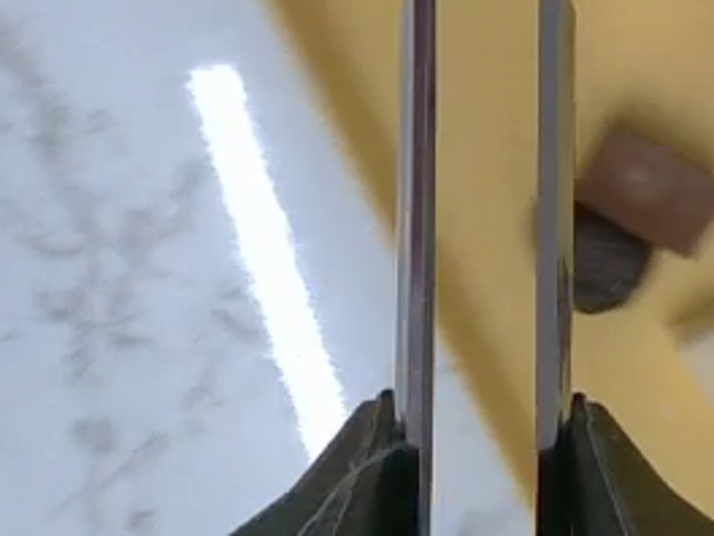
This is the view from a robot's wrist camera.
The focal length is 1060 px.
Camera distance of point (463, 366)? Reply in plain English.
The camera is 28.1 centimeters from point (463, 366).

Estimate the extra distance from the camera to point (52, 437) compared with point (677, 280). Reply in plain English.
Point (52, 437) is farther by 6.0 centimeters.

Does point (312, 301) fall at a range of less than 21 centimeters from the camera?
nope

